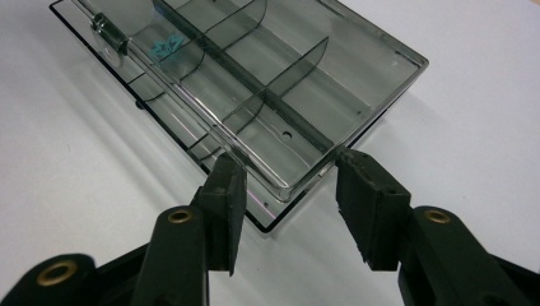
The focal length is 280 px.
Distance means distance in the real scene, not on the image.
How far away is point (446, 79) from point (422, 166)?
7.8 cm

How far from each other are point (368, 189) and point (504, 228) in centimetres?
14.6

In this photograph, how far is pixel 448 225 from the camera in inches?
2.52

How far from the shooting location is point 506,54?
0.713 ft

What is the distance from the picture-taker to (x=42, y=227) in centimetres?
15.4

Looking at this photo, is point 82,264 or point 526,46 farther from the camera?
point 526,46

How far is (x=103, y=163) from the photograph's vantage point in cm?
17.1

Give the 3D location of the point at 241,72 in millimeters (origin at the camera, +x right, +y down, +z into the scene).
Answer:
(-18, -52, 178)

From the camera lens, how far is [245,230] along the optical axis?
0.517 feet

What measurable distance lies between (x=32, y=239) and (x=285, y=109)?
159mm

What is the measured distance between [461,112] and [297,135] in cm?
12.0

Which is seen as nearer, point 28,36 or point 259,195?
point 259,195

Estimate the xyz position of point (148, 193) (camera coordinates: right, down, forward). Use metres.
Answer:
(-0.072, 0.024, 0.164)

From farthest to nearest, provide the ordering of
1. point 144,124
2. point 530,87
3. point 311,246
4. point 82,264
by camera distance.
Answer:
1. point 530,87
2. point 144,124
3. point 311,246
4. point 82,264

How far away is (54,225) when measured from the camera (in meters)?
0.155

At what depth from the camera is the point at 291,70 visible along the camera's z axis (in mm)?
176

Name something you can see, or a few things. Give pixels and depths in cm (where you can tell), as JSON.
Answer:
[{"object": "small latch", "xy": [108, 32], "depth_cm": 12.3}, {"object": "box", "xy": [268, 82]}]

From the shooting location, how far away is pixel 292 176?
171 millimetres
